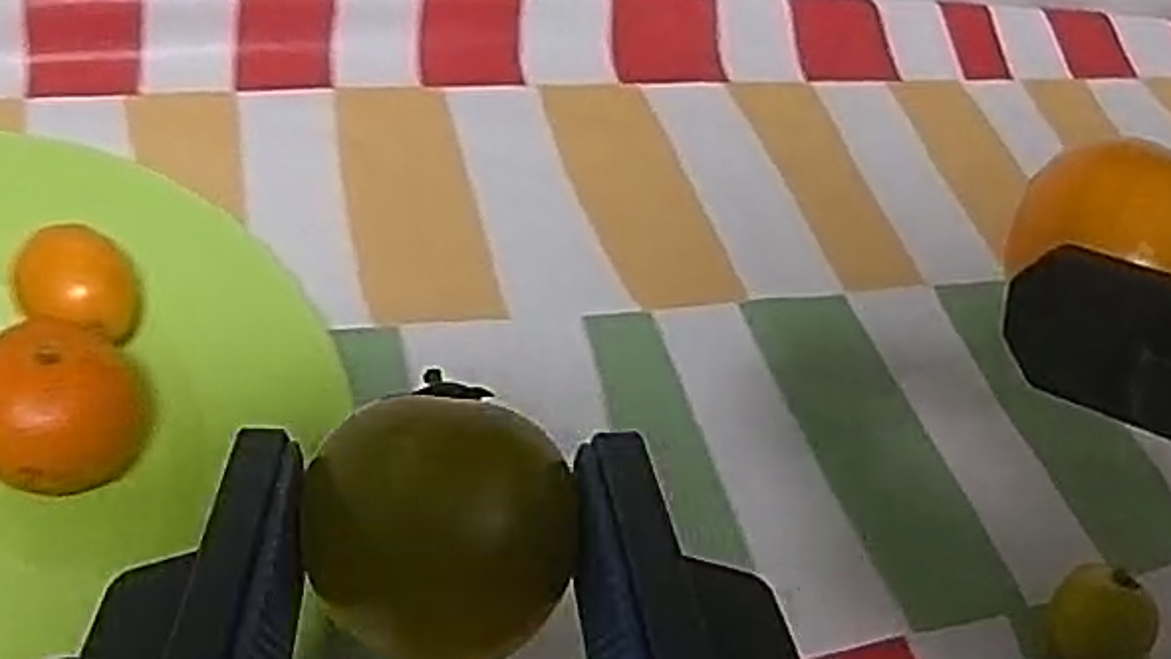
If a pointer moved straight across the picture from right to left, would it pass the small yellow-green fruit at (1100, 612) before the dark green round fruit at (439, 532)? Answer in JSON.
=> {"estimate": "yes"}
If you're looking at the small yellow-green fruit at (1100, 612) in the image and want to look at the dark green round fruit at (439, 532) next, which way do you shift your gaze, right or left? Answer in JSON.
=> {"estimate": "left"}
